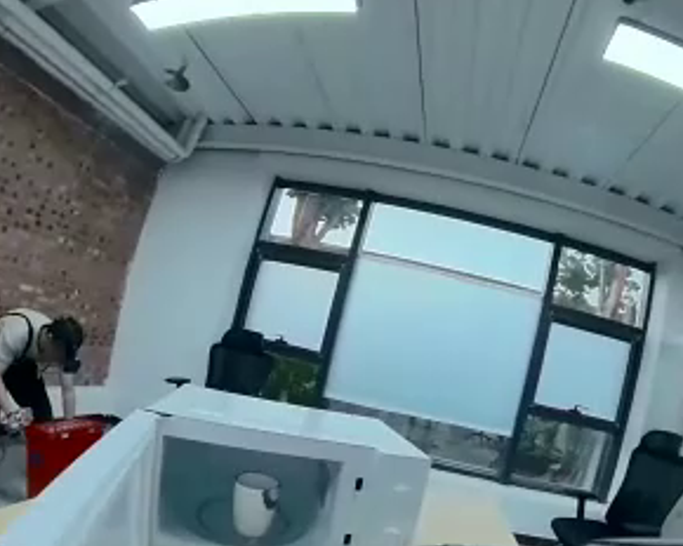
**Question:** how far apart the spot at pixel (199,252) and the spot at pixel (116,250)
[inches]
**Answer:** Estimated: 30.9 inches.

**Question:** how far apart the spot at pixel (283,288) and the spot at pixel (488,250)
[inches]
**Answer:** Estimated: 69.7 inches.

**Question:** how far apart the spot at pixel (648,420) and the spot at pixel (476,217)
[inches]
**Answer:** Estimated: 86.4 inches.

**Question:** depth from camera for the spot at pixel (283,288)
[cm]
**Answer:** 316.7 centimeters or so.

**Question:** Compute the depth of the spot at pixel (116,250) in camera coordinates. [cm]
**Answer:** Looks like 324.2 centimeters.

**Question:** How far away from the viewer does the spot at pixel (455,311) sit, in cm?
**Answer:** That's 279.8 centimeters.

